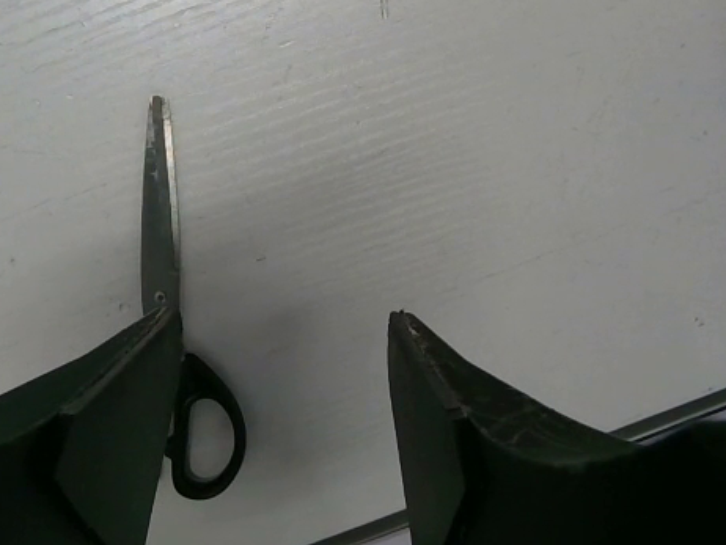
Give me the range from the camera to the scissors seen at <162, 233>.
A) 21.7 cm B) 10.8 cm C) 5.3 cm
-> A)
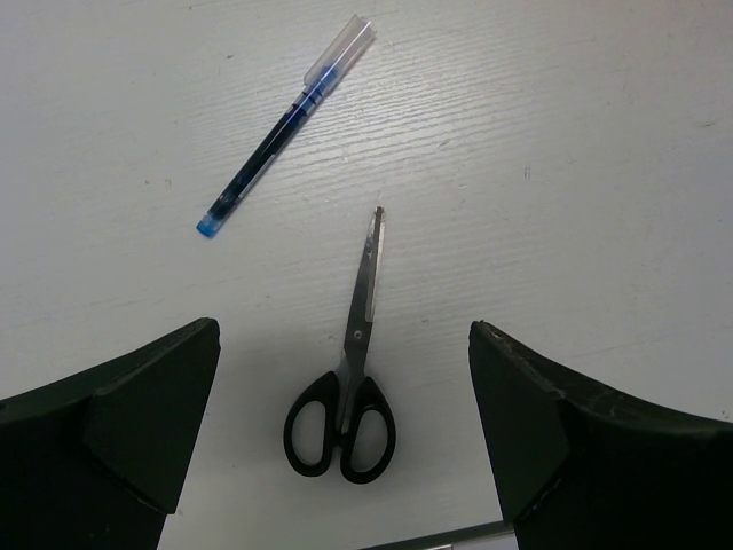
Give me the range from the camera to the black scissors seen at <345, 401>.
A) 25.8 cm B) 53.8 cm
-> A)
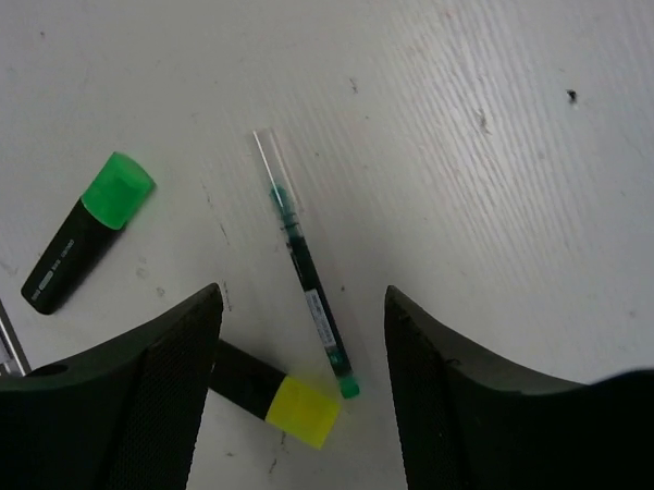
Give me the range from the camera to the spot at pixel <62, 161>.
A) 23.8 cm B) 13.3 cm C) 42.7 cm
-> A)
